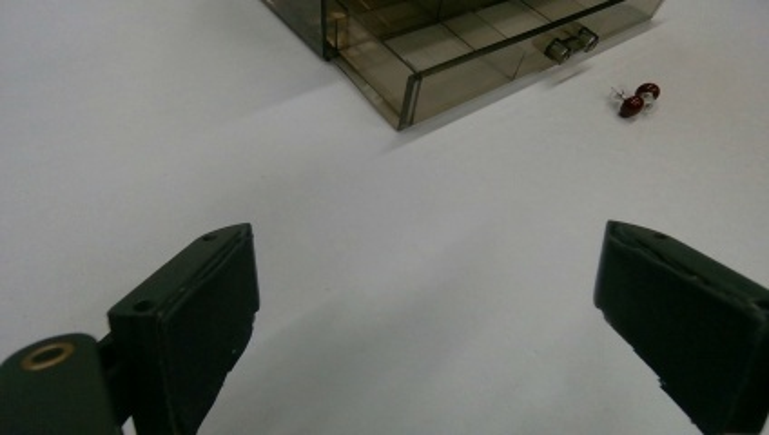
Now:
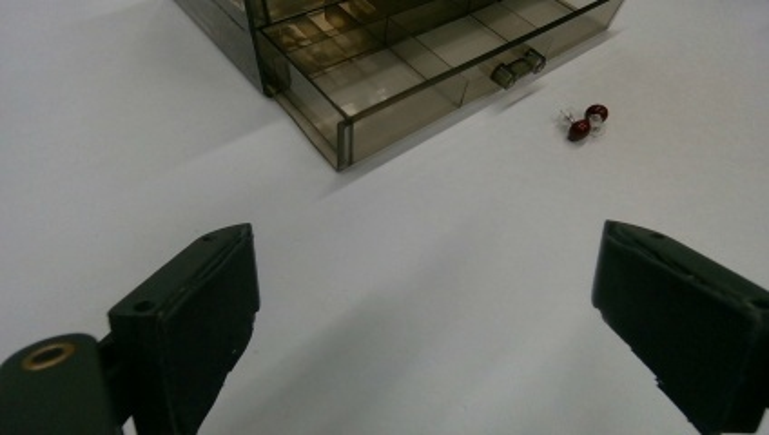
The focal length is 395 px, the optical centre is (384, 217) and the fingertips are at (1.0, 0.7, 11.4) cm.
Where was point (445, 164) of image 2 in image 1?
[501, 131]
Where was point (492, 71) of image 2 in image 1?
[547, 46]
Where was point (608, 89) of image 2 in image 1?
[656, 73]
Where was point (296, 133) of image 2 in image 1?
[355, 94]
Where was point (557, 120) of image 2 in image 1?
[608, 97]
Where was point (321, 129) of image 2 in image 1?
[381, 91]
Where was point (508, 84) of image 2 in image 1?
[562, 58]
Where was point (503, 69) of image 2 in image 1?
[558, 44]
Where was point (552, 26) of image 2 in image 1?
[600, 7]
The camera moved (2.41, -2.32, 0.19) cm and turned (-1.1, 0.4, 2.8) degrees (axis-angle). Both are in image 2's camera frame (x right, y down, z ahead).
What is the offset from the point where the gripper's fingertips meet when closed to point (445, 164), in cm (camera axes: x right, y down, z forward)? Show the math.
Same point in image 1: (501, 131)
Lens distortion: small
With the camera's turn undone = (501, 131) rotated by (1.1, -0.4, -2.8) degrees = (494, 118)
Disparity in x = 494 − 445 = 49 px
Pixels from centre = 494 − 384 = 110 px
Depth = (focal length × move right − pixels from centre × move ahead) ÷ disparity = (395 × 2.41 − 110 × 0.19) ÷ 49 = (951.95 − 20.9) ÷ 49 = 931.05 ÷ 49 = 19.0 cm
Right of the camera = (x − centre x) × depth ÷ focal length = (445 − 384) × 19.0 ÷ 395 = 2.9 cm
Down from the camera = (y − centre y) × depth ÷ focal length = (164 − 217) × 19.0 ÷ 395 = -2.5 cm
Offset = (right, down, depth) − fingertips = (2.9, -2.5, 19.0) − (1.0, 0.7, 11.4) = (1.9, -3.2, 7.6) cm
Between the fingers? no
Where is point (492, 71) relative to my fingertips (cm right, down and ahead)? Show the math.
Same point in image 1: (547, 46)
Lens distortion: small
With the camera's turn undone = (547, 46) rotated by (1.1, -0.4, -2.8) degrees = (536, 30)
Disparity in x = 536 − 492 = 44 px
Pixels from centre = 536 − 384 = 152 px
Depth = (focal length × move right − pixels from centre × move ahead) ÷ disparity = (395 × 2.41 − 152 × 0.19) ÷ 44 = (951.95 − 28.88) ÷ 44 = 923.07 ÷ 44 = 21.0 cm
Right of the camera = (x − centre x) × depth ÷ focal length = (492 − 384) × 21.0 ÷ 395 = 5.7 cm
Down from the camera = (y − centre y) × depth ÷ focal length = (71 − 217) × 21.0 ÷ 395 = -7.8 cm
Offset = (right, down, depth) − fingertips = (5.7, -7.8, 21.0) − (1.0, 0.7, 11.4) = (4.7, -8.5, 9.6) cm
Between the fingers? no
